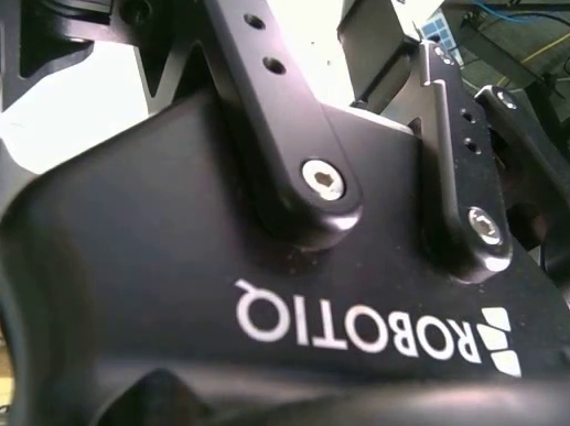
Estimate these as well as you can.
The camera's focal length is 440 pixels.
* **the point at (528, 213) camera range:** 126 millimetres.
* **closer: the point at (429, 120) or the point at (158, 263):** The point at (158, 263).
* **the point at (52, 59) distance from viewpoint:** 121 millimetres.
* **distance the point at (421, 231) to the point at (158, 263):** 55 millimetres.
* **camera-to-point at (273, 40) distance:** 95 millimetres.
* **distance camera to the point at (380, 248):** 83 millimetres.
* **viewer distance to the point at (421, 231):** 91 millimetres.
